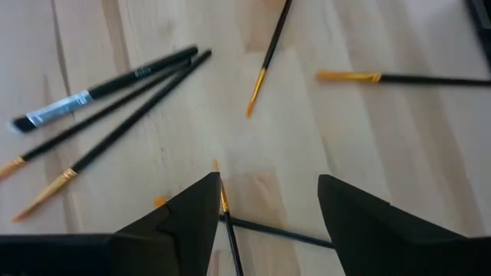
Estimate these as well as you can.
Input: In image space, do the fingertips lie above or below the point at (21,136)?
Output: below
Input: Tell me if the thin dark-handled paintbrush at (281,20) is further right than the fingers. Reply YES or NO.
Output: YES
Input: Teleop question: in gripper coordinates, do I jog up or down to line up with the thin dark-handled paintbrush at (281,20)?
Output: up
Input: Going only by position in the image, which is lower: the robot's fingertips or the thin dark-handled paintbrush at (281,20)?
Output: the robot's fingertips
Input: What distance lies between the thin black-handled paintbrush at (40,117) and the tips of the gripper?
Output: ~6.4 inches
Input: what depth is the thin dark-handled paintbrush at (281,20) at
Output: ~8.2 inches
